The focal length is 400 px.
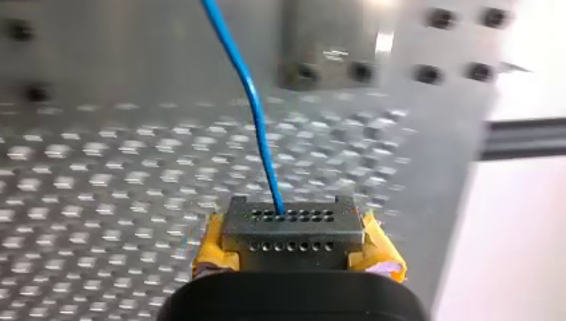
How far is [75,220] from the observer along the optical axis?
24.8cm

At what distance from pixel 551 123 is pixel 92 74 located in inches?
12.26

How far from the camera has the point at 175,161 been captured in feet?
0.78

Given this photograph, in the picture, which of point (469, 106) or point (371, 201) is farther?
point (371, 201)

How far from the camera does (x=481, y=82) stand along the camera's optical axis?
9.26 inches

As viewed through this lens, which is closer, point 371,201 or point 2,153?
point 2,153

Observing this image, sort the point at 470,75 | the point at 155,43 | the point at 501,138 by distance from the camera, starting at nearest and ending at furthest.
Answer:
the point at 155,43
the point at 470,75
the point at 501,138

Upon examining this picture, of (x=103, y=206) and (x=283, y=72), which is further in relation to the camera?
(x=103, y=206)

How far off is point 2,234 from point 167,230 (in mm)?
99

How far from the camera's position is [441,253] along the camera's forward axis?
297 millimetres

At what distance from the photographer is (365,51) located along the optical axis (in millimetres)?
215

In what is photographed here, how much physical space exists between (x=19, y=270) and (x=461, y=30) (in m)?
0.30

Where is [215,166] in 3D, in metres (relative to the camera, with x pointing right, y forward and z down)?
(-0.042, 0.242, -0.003)

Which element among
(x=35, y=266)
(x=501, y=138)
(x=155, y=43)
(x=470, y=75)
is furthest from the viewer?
(x=501, y=138)

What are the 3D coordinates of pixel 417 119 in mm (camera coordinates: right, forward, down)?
(80, 242, -31)

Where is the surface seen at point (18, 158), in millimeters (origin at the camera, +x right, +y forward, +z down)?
(-149, 225, -7)

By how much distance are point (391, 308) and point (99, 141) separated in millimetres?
198

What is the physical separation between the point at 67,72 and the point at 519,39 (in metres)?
0.27

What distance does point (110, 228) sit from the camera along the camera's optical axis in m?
0.25

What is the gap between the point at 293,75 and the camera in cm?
21.9

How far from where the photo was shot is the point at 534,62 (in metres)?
0.27

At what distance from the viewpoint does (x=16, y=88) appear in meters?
0.21

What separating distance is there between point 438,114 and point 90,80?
197mm
